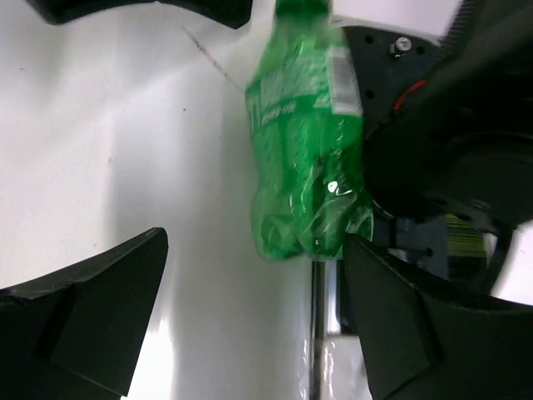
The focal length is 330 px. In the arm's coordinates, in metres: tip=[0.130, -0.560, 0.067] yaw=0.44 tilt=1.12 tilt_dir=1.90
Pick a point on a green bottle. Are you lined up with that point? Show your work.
Green bottle: at (311, 199)
Where the gripper would land, going straight down: (240, 247)
Error right in the image ≈ 0.021 m
Error up in the image ≈ 0.014 m
Image right, in the arm's axes = (cos(yaw), sin(yaw)) = (cos(0.44), sin(0.44)) = (0.905, 0.426)
Image up, in the arm's axes = (-sin(yaw), cos(yaw)) = (-0.426, 0.905)
Move = error right × image right + error up × image up = 0.021 × (0.905, 0.426) + 0.014 × (-0.426, 0.905) = (0.013, 0.022) m
Target = tip + move = (0.130, -0.560) + (0.013, 0.022) = (0.143, -0.538) m
Distance to move = √(0.013² + 0.022²) = 0.026 m
Lined up (within 0.02 m)? 0.026 ≥ 0.02, so no
